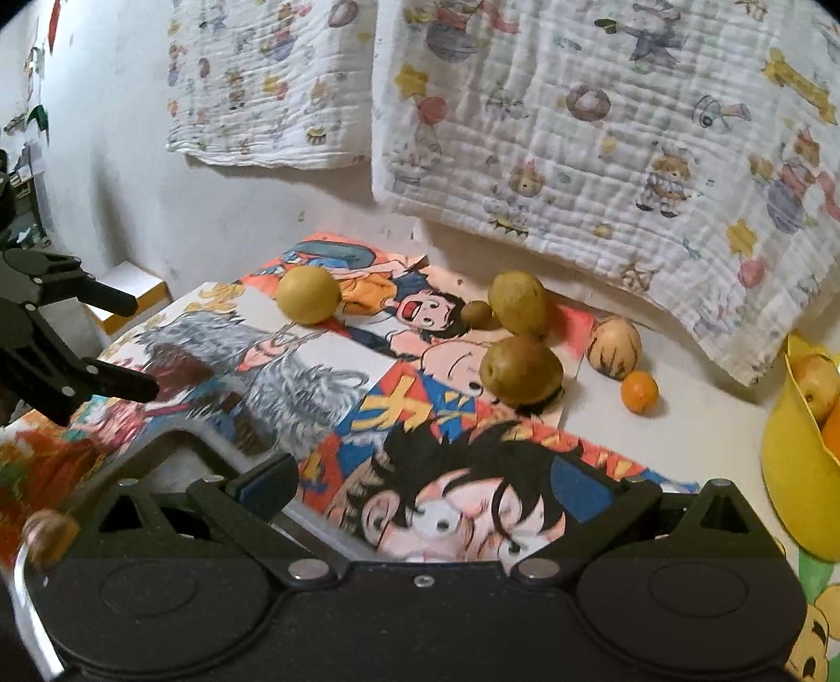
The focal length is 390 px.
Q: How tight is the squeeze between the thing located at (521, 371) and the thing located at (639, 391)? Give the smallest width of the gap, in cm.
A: 6.4
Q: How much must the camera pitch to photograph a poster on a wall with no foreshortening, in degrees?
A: 38
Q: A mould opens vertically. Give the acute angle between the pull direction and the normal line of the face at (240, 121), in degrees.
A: 90
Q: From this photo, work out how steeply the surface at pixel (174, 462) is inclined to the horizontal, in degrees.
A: 2
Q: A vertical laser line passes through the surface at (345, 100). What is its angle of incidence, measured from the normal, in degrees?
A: 88
